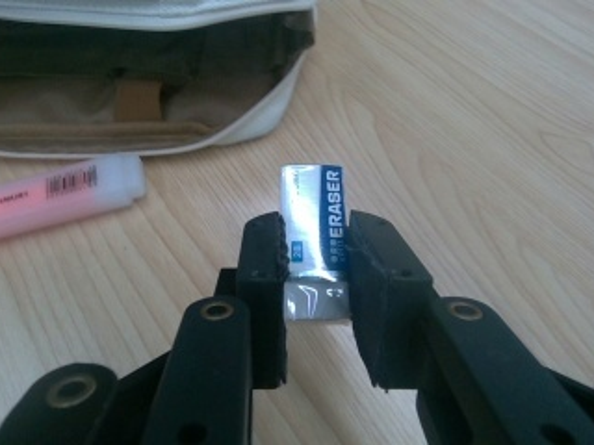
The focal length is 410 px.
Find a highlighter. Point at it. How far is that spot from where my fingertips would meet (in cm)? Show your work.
Where the fingertips would meet: at (311, 245), depth ≈ 11.2 cm
Highlighter: at (95, 186), depth ≈ 17.2 cm
Ahead = object depth − fingertip depth = 17.2 − 11.2 = 6.0 cm
Right of the fingertips ≈ -8.8 cm
Down from the fingertips ≈ -2.2 cm
Distance = √(ahead² + right² + down²) = √(6.0² + (-8.8)² + (-2.2)²) = 10.9 cm
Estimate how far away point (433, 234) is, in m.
0.164
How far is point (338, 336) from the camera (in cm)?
14.8
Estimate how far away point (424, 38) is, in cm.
21.5
